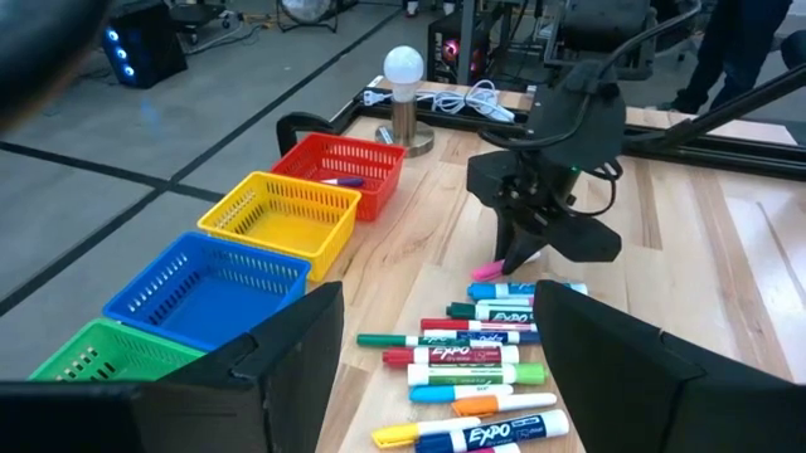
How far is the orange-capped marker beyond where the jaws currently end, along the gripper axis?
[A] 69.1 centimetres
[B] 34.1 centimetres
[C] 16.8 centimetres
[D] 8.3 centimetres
C
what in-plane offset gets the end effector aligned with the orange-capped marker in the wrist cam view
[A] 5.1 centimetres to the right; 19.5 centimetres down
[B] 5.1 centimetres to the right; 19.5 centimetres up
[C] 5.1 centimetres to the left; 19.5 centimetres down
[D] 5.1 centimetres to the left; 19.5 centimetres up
A
